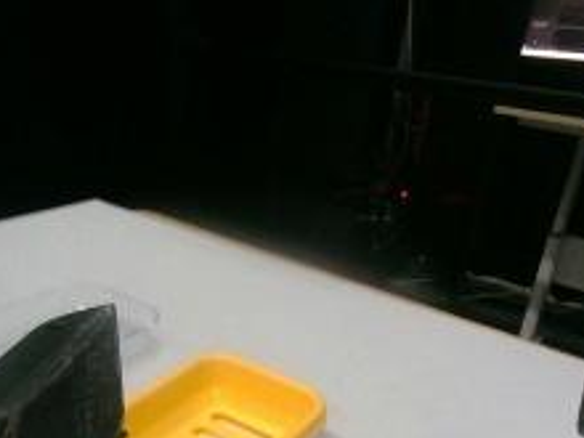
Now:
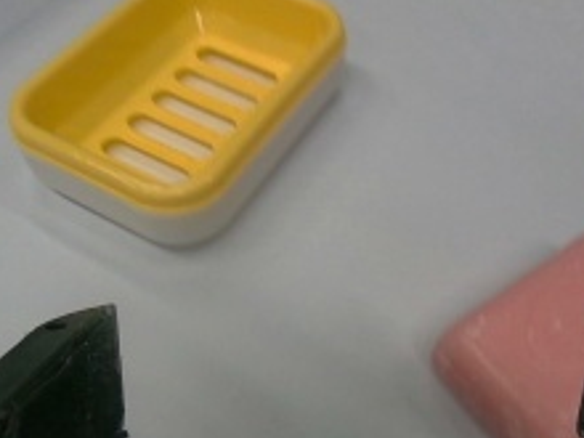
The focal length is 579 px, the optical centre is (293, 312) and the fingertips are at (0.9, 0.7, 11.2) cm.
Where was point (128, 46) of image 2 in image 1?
[161, 407]
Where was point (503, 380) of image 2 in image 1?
out of view
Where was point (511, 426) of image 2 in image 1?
out of view
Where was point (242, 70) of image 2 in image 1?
[245, 431]
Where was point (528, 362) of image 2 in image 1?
out of view
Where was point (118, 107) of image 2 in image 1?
out of view
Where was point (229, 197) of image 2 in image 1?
out of view
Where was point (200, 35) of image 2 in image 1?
[214, 404]
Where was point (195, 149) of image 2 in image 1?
out of view
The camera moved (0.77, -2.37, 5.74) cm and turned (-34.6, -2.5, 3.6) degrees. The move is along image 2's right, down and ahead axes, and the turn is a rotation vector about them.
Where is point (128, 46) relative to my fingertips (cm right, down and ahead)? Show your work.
In image 1: (161, 407)
Lens distortion: small
Corrected for the turn = (161, 407) rotated by (34.6, 2.5, -3.6) degrees = (173, 48)
Disparity in x = 173 - 128 = 45 px
Pixels from centre = 173 - 293 = -120 px
Depth = (focal length * move right - pixels from centre * move ahead) / disparity = (579 * 0.77 - (-120) * 5.74) / 45 = (445.83 - (-688.8)) / 45 = 1134.63 / 45 = 25.2 cm
Right of the camera = (x - centre x) * depth / focal length = (128 - 293) * 25.2 / 579 = -7.2 cm
Down from the camera = (y - centre y) * depth / focal length = (46 - 312) * 25.2 / 579 = -11.6 cm
Offset = (right, down, depth) - fingertips = (-7.2, -11.6, 25.2) - (0.9, 0.7, 11.2) = (-8.1, -12.3, 14.0) cm
Would the fingertips close on that exact spot? no
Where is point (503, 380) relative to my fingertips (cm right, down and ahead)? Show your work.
In image 1: out of view, so can't triangulate
Depth by eye ~ 17.5 cm
Right of the camera = (x - centre x) * depth / focal length = (503 - 293) * 17.5 / 579 = 6.3 cm
Down from the camera = (y - centre y) * depth / focal length = (380 - 312) * 17.5 / 579 = 2.1 cm
Offset = (right, down, depth) - fingertips = (6.3, 2.1, 17.5) - (0.9, 0.7, 11.2) = (5.4, 1.4, 6.3) cm
Would the fingertips close on that exact spot? no
